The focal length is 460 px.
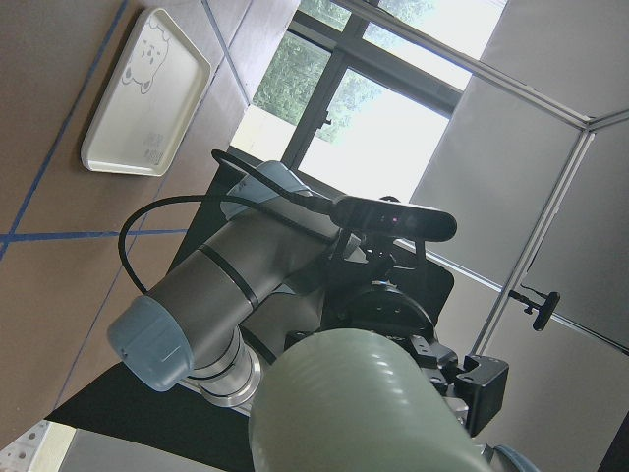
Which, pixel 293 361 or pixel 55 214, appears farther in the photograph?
pixel 55 214

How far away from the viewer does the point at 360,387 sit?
0.144m

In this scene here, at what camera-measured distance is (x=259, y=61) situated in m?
1.186

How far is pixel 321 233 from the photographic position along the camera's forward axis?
17.40 inches

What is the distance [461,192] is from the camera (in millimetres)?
2443

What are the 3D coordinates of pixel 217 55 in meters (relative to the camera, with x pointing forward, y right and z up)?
(0.861, -0.183, 0.345)

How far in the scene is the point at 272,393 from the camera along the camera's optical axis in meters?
0.157

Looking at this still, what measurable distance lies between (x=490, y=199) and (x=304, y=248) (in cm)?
221.7

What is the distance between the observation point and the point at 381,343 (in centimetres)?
17.3

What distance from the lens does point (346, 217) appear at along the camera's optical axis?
1.140ft

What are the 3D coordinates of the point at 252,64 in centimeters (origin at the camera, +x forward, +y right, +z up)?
(112.8, -15.5, 43.0)

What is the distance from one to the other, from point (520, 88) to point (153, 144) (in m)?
1.034

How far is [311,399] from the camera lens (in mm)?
142

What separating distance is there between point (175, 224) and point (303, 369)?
3.399 feet

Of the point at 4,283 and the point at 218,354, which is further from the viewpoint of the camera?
the point at 4,283

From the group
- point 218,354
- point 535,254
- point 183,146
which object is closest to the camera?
point 218,354

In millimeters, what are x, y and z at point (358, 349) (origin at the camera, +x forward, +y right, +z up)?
(164, 16, -40)

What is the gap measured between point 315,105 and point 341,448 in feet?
8.814

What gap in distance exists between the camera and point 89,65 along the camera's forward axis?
494 mm

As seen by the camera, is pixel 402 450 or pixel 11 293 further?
pixel 11 293

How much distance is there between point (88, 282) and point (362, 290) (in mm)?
599

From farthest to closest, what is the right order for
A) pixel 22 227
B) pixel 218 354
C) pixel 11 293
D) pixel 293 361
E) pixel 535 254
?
pixel 535 254 → pixel 11 293 → pixel 22 227 → pixel 218 354 → pixel 293 361

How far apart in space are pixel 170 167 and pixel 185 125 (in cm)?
10.5
